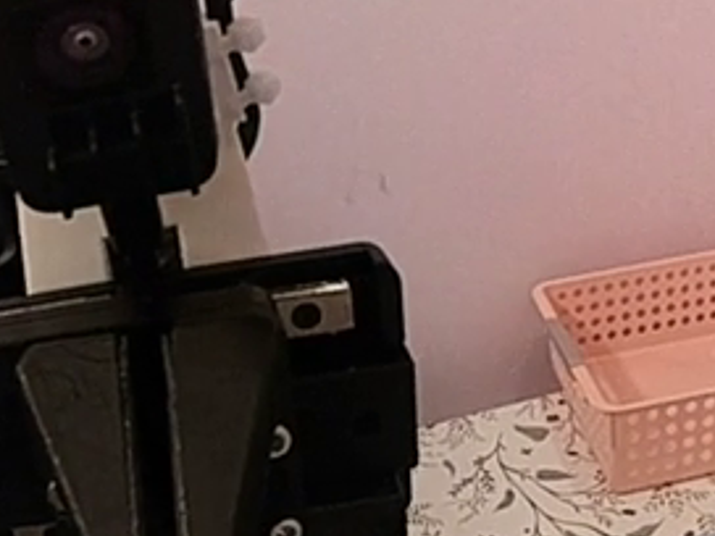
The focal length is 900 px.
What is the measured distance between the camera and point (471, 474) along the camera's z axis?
68.9cm

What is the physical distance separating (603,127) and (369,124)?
0.683ft

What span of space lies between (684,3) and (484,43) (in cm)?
19.1

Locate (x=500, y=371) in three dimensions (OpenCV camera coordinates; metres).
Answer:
(0.133, 0.094, 0.823)

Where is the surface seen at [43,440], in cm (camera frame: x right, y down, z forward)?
(-5.0, 2.8, 13.7)

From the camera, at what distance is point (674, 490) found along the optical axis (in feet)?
2.07

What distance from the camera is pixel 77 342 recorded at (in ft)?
0.50

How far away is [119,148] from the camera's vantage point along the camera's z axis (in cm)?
13.9

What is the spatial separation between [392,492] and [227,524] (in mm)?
66

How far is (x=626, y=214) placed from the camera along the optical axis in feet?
2.60

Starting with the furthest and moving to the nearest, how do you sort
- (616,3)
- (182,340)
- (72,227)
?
(616,3)
(72,227)
(182,340)

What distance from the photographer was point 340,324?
183mm

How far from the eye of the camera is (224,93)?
164mm

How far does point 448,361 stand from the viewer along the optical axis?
2.651 ft

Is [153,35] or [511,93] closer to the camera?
[153,35]

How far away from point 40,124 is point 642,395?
2.231 feet

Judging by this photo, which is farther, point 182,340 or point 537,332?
point 537,332

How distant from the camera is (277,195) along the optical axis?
28.39 inches

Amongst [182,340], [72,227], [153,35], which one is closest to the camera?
[153,35]

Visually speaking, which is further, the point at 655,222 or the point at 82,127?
the point at 655,222

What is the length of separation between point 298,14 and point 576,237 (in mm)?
313

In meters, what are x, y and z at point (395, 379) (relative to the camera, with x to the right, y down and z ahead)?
(0.008, 0.023, 0.182)

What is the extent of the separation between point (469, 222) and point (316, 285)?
59.2cm
